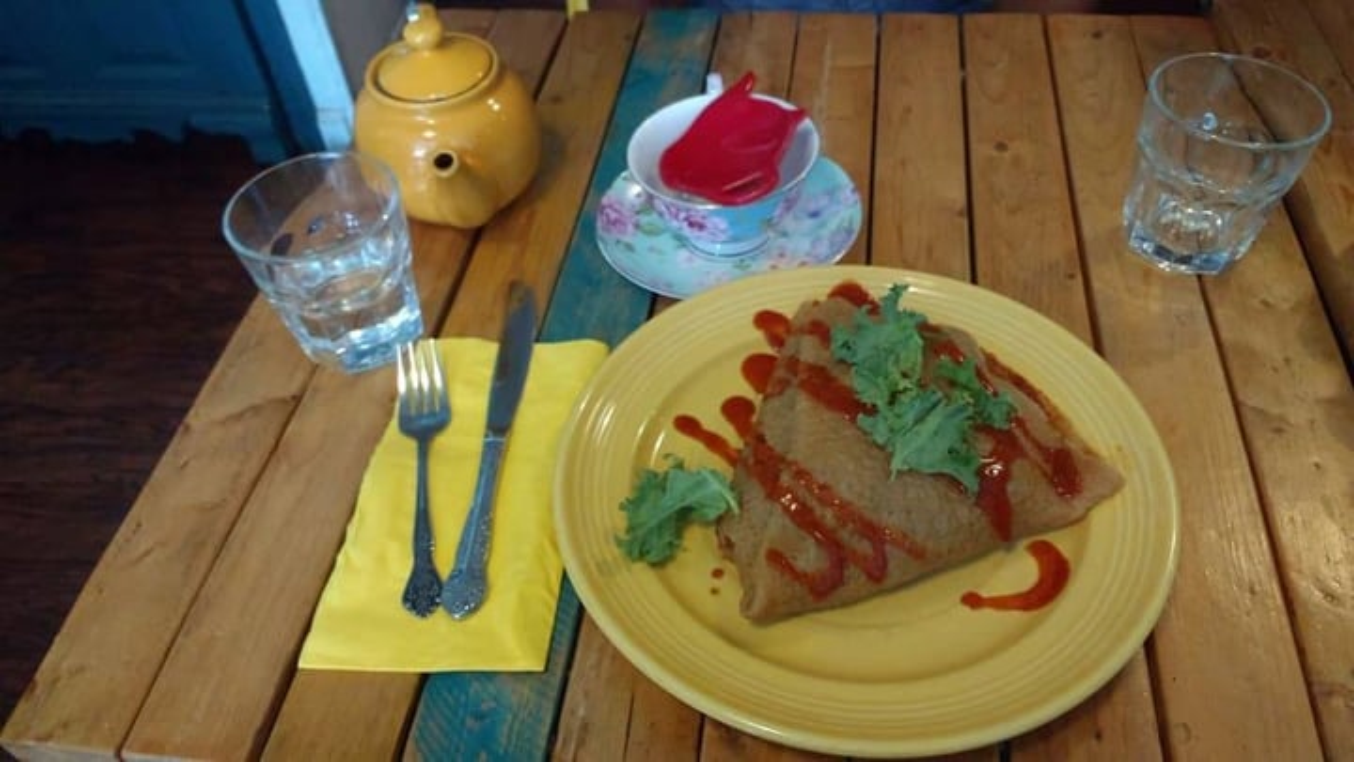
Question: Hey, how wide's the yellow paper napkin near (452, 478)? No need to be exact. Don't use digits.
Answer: Four inches.

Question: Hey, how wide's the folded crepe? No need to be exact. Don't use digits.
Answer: Seven inches.

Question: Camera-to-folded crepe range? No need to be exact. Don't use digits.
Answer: Twenty-four inches.

